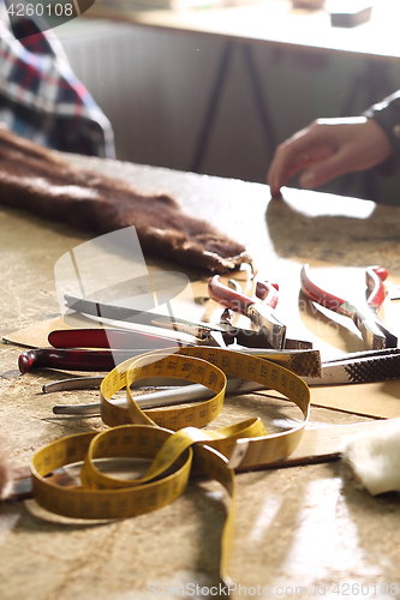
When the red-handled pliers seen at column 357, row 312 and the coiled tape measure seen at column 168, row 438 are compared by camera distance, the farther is the red-handled pliers.
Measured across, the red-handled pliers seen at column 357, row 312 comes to 6 centimetres.
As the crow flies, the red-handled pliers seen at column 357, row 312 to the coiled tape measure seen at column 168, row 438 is 29 centimetres.
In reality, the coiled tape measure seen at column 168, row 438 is 19 centimetres wide.
